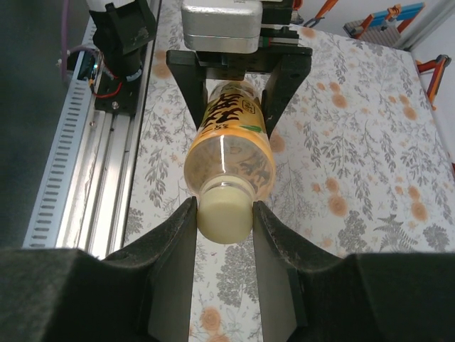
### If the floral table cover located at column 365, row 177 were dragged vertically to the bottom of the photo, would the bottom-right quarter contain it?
yes

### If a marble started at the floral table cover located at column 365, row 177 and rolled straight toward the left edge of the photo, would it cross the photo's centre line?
yes

